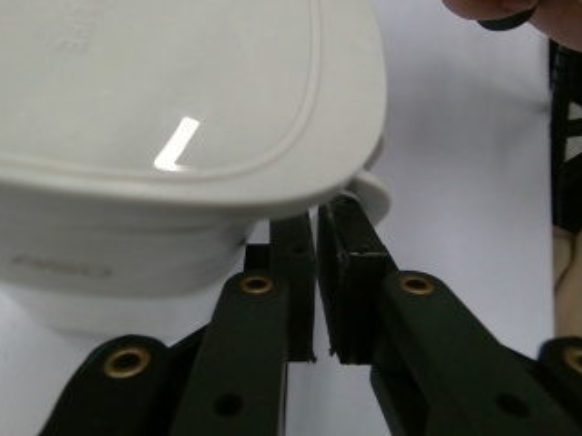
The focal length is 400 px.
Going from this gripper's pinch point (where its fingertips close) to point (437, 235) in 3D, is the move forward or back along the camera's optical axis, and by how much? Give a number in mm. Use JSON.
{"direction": "forward", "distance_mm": 98}

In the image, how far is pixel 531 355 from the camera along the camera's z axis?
19.9cm

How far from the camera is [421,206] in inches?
8.45

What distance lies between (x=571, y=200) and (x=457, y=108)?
22.3cm

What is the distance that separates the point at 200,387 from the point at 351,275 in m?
0.040

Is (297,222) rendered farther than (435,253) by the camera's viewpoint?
No

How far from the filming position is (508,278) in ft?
0.698

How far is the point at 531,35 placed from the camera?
0.326 m

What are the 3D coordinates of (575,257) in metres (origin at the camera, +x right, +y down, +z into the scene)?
(0.189, 0.026, 0.271)

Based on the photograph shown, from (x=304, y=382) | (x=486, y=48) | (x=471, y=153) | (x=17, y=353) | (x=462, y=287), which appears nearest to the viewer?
(x=17, y=353)

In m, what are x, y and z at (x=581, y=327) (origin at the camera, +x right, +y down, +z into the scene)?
(0.169, 0.064, 0.238)

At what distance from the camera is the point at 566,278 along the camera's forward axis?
255 millimetres

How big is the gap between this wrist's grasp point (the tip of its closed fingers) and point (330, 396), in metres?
0.083

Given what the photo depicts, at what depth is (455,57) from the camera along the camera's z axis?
0.281 m

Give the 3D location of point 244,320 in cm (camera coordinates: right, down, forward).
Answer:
(-0.8, 1.7, 6.4)

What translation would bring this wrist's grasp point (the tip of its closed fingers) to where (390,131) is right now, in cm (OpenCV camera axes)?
(5.3, -5.2, 11.9)

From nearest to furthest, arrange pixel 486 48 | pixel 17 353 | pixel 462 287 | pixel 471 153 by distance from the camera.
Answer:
pixel 17 353 → pixel 462 287 → pixel 471 153 → pixel 486 48

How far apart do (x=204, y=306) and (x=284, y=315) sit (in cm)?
9.8

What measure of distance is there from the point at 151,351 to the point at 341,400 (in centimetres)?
11.8

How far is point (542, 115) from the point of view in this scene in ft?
0.931

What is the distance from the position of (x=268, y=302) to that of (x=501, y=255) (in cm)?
19.0

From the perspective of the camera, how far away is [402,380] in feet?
0.238

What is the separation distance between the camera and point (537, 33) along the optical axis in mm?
329

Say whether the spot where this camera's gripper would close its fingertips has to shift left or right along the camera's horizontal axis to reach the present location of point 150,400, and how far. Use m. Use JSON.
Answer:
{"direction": "left", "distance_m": 0.023}

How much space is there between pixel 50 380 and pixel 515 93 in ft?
1.049

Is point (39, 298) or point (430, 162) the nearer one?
point (39, 298)

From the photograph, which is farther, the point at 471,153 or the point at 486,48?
the point at 486,48
